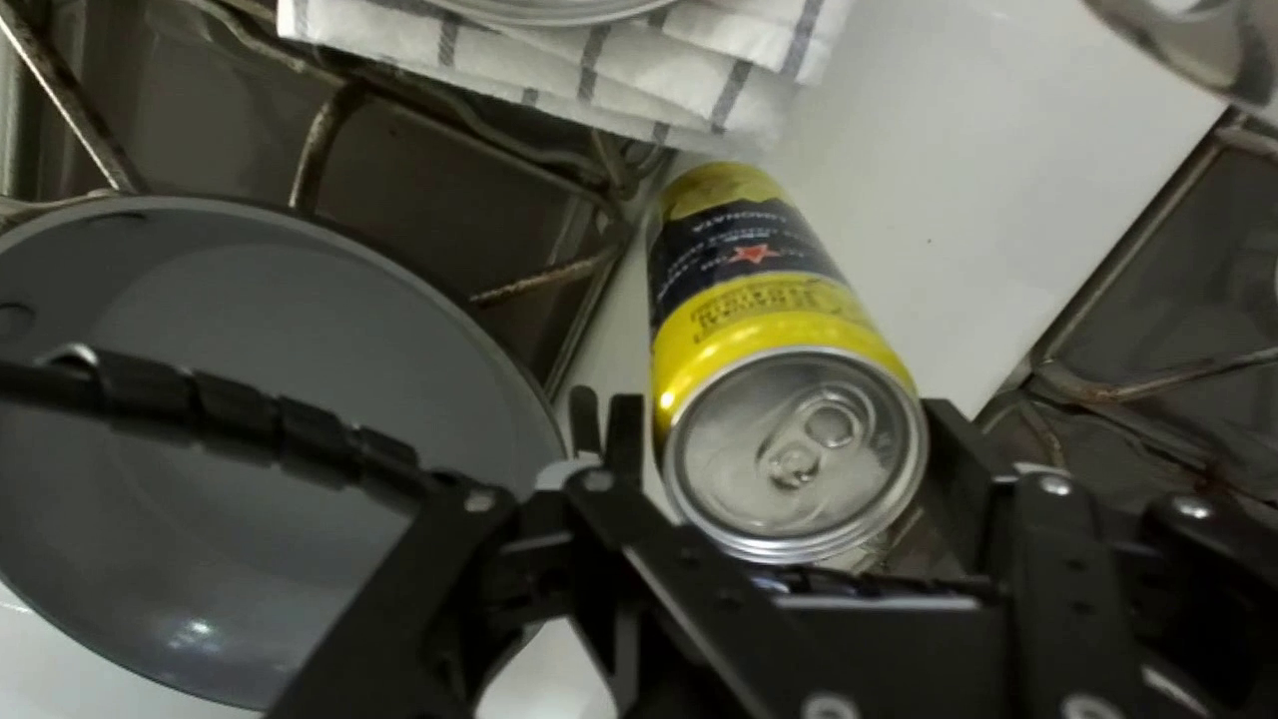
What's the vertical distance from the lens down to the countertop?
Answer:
roughly 268 mm
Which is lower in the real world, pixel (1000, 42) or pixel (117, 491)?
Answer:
pixel (1000, 42)
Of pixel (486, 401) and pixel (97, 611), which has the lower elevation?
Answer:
pixel (486, 401)
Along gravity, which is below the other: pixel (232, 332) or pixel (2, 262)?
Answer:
pixel (232, 332)
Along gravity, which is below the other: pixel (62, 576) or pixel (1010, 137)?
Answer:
pixel (1010, 137)
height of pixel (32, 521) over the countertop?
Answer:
roughly 68 mm
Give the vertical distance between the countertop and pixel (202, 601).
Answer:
roughly 56 mm
